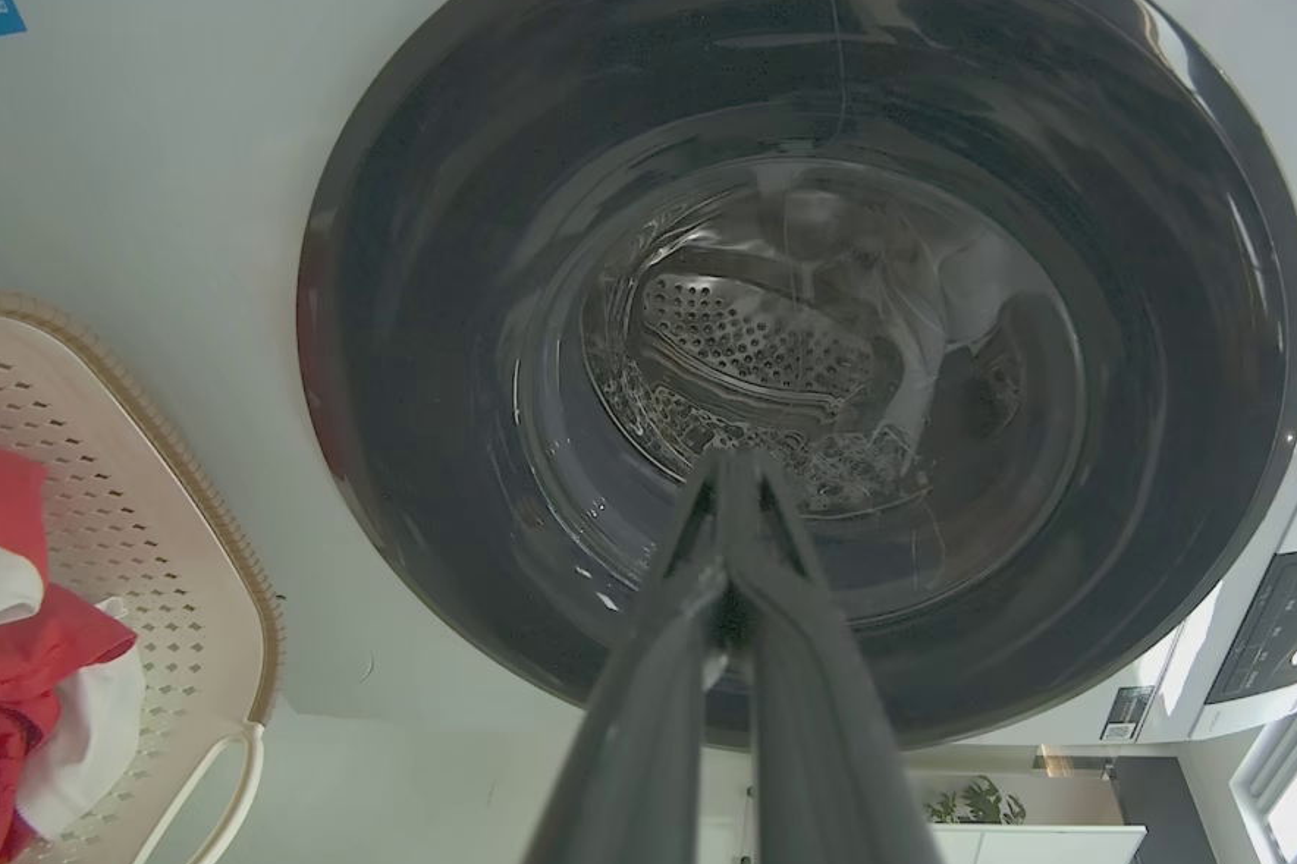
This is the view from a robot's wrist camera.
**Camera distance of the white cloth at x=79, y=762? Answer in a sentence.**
From where the picture was taken, the white cloth at x=79, y=762 is about 39.4 cm away.

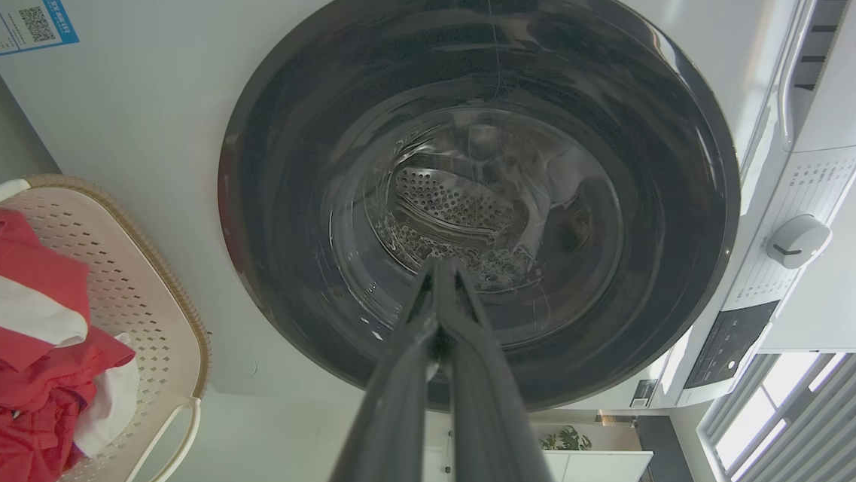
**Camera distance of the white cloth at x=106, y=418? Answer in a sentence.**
From where the picture was taken, the white cloth at x=106, y=418 is about 39.4 cm away.

